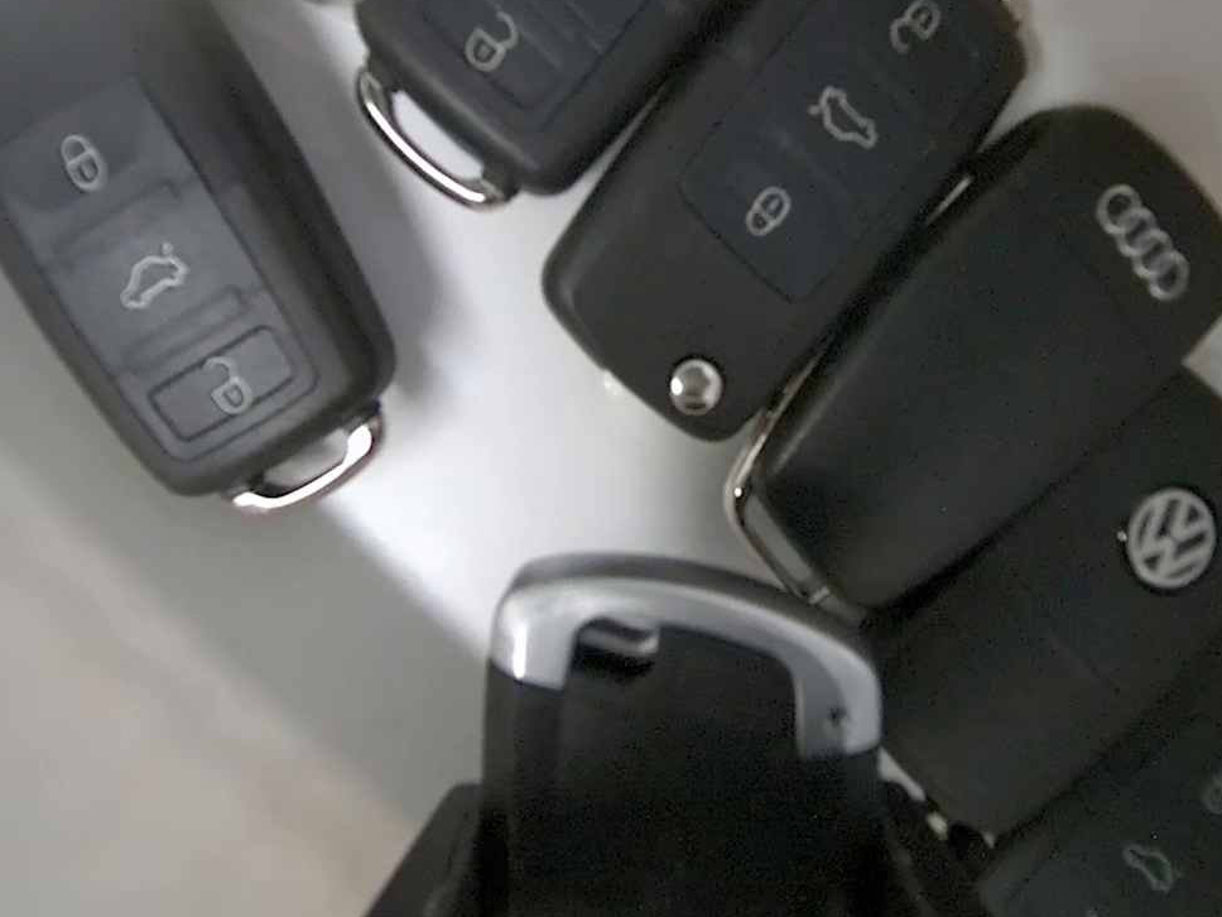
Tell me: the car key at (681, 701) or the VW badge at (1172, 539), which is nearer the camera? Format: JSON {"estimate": "car key"}
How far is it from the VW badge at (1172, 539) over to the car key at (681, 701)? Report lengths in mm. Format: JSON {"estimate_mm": 71}
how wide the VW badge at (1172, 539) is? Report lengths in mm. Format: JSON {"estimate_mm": 13}
